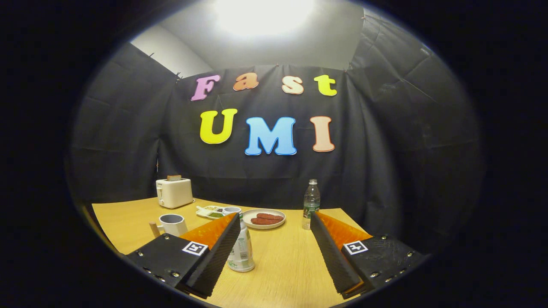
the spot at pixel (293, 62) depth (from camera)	39.1 inches
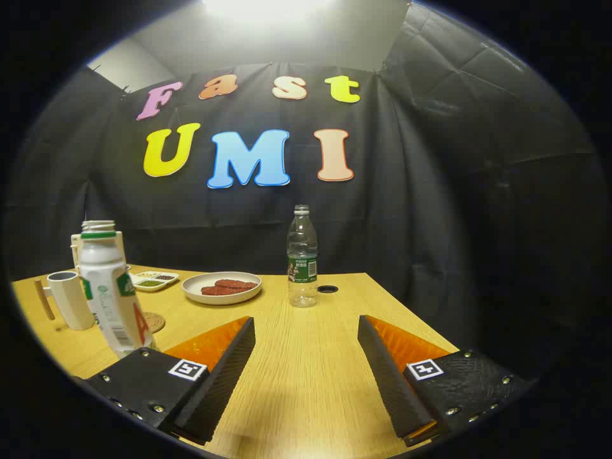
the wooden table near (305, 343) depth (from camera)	9.8 inches
